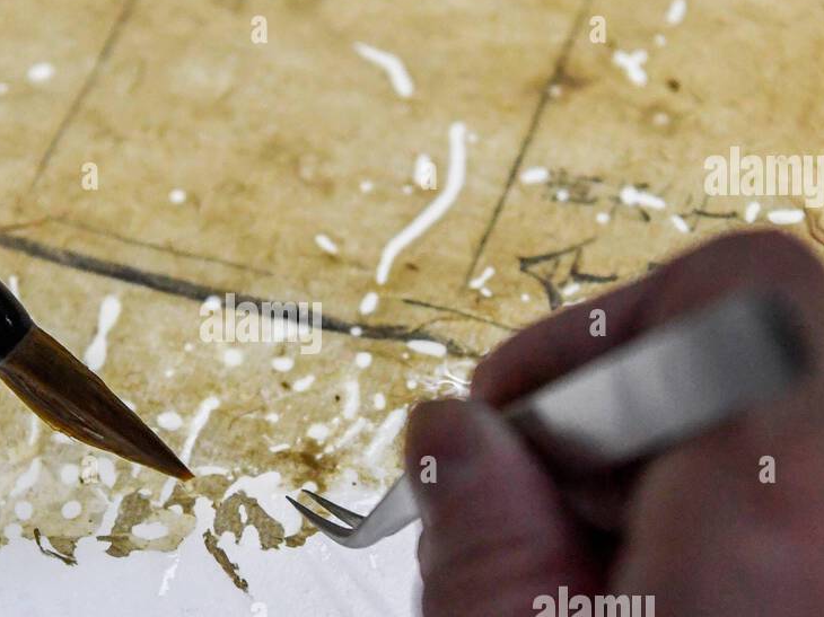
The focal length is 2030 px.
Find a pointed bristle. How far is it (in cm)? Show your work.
Location: (82, 404)
Opposite edges: (10, 352), (191, 478)
Size in pixels = sqrt((191 - 10)^2 + (478 - 352)^2) = 221 px
True size ≈ 3.1 cm
Depth = focal length * true size / size in pixels = 2030 * 3.1 / 221 = 28.5 cm
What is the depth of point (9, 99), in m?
0.354
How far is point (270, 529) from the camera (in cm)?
31.3
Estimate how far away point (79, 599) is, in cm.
30.7
